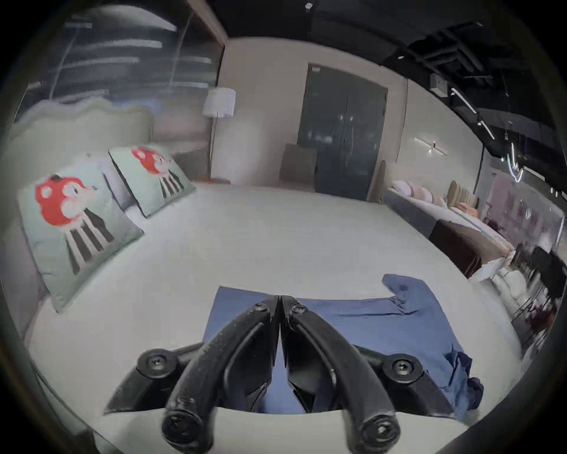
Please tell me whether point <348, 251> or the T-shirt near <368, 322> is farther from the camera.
Point <348, 251>.
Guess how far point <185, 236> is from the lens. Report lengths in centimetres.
Roughly 50.7 centimetres.
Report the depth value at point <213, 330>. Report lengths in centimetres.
Roughly 25.5 centimetres.
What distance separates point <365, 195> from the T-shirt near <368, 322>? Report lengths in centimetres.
Roughly 298.3 centimetres.
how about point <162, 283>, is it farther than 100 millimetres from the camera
Yes.
